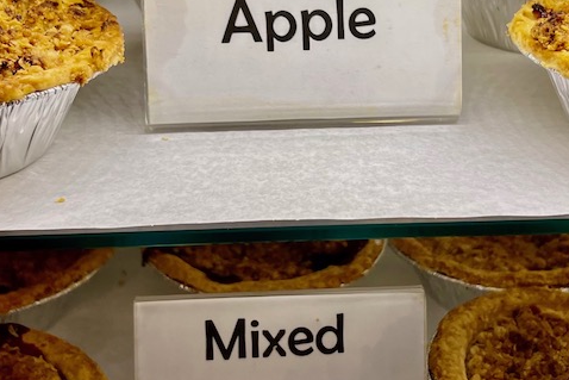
Question: How far does the camera sit from the white sign card near (301, 19)? Answer in mm.
Answer: 427 millimeters from the camera.

